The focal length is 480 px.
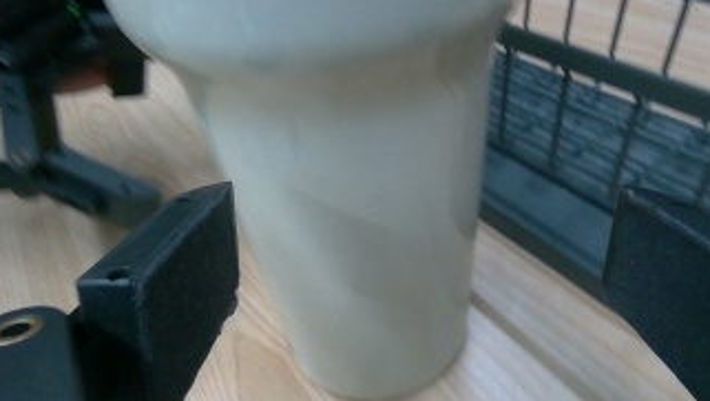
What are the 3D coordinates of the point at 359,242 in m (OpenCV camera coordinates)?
(0.001, 0.011, 0.125)

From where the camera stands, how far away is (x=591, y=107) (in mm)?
285

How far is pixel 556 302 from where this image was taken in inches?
8.09

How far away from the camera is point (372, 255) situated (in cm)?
12.9

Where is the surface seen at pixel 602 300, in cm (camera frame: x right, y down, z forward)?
(10.5, 4.2, 20.0)

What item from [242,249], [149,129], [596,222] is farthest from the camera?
[149,129]

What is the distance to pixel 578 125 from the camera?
0.27 metres

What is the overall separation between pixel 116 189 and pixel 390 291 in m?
0.12

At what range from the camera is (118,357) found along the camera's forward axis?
0.07 metres

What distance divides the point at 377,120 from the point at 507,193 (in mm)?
150

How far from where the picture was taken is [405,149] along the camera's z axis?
108 mm

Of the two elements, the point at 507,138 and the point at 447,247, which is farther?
the point at 507,138

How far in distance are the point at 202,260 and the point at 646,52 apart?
0.39m

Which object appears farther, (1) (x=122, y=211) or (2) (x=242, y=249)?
(2) (x=242, y=249)

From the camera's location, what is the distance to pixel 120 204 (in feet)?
0.62

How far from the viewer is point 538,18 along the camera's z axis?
0.42m

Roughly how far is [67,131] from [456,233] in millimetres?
339

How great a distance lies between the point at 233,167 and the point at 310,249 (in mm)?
29

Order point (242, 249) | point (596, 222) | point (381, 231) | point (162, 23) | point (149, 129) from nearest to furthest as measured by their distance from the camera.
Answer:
point (162, 23), point (381, 231), point (596, 222), point (242, 249), point (149, 129)

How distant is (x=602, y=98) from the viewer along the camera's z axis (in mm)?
292

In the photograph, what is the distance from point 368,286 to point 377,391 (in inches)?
2.33

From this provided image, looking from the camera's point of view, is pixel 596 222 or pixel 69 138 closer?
pixel 596 222

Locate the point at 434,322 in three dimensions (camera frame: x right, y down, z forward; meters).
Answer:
(0.027, 0.040, 0.160)
